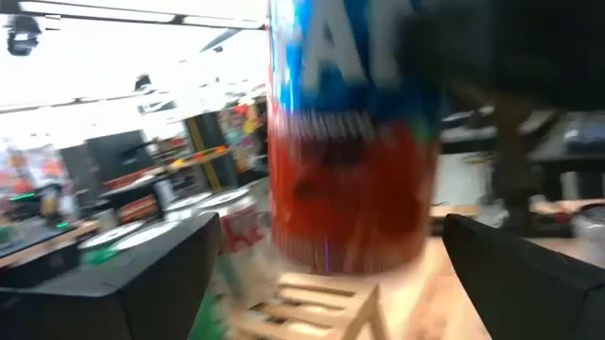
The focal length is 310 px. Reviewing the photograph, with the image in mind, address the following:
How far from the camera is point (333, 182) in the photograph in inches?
3.82

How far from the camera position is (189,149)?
4.512 meters

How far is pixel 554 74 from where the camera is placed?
0.100m

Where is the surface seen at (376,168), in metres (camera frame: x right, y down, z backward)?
(0.022, -0.001, -0.094)

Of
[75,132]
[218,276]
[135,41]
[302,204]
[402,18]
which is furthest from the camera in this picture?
[135,41]

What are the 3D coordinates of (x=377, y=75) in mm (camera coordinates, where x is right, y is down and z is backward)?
(20, -27, -83)

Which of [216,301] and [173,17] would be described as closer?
[216,301]

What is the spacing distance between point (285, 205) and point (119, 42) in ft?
16.036

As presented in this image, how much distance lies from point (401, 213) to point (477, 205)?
782mm

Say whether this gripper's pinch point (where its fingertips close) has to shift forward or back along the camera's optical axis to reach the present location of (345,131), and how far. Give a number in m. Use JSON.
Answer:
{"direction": "back", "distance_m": 0.019}

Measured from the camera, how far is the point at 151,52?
421.6cm

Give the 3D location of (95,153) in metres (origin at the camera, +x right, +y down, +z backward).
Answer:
(-1.868, -0.172, -2.709)

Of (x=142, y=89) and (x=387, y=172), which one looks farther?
(x=142, y=89)

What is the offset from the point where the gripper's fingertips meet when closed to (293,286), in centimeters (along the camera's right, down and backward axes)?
(-2.4, 11.3, -24.5)

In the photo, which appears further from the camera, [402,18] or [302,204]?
[302,204]

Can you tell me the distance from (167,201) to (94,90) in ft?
6.094

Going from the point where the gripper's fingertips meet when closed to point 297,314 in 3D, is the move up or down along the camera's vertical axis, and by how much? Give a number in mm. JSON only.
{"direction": "down", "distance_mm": 121}

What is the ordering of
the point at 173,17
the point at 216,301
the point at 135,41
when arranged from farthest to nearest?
the point at 135,41 > the point at 173,17 > the point at 216,301

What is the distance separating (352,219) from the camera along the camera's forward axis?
3.92 inches

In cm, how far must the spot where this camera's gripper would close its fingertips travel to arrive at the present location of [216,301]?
22.3

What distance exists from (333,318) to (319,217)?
21.7cm

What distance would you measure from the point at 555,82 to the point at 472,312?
0.468m

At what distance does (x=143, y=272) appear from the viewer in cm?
6.4

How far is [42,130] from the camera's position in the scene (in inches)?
138.89

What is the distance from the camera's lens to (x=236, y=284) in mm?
324

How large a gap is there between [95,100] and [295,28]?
4657 millimetres

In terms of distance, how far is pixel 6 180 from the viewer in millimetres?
3243
